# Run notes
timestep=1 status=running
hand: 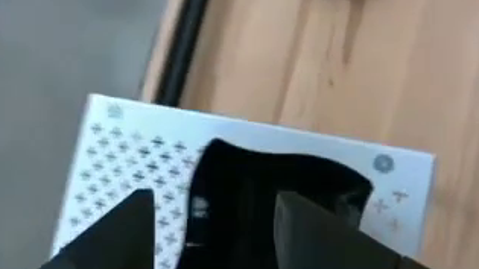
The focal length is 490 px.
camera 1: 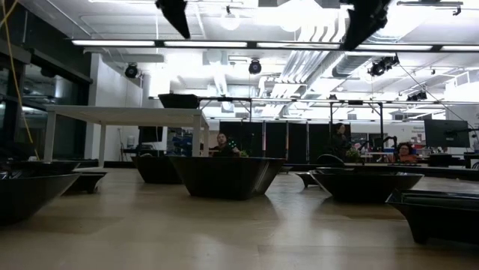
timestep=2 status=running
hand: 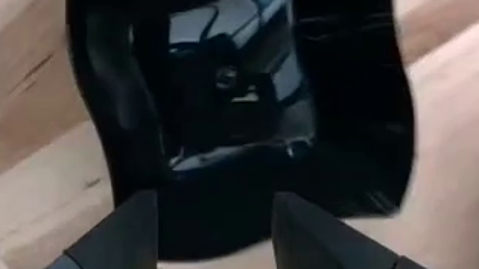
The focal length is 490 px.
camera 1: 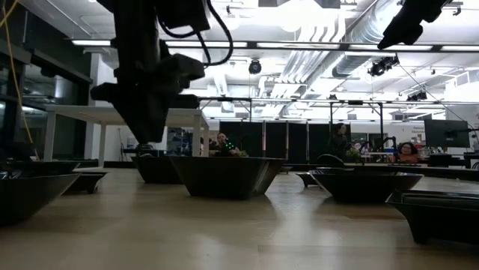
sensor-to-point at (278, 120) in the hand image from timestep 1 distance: 0.433 meters.
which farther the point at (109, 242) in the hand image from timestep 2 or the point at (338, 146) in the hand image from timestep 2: The point at (338, 146) in the hand image from timestep 2.
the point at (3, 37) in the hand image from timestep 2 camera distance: 0.145 meters.
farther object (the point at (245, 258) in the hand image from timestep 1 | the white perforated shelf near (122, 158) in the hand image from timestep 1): The white perforated shelf near (122, 158) in the hand image from timestep 1.
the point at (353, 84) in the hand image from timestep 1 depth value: 0.418 meters.
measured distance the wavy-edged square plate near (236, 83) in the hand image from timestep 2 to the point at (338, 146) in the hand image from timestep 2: 0.034 meters.
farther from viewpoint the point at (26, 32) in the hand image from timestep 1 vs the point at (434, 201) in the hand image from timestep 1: The point at (26, 32) in the hand image from timestep 1.
